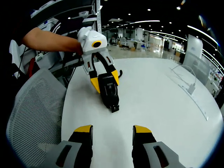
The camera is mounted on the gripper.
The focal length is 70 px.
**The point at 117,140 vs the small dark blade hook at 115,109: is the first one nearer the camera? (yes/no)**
Yes.

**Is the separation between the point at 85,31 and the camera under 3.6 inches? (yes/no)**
No.

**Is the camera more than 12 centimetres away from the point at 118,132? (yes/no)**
Yes.

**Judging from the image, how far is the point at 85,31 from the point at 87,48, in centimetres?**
5.5 centimetres

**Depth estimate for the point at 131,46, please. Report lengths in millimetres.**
Close to 3948 millimetres.

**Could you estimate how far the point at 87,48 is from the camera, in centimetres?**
It's roughly 17.0 centimetres from the lens.

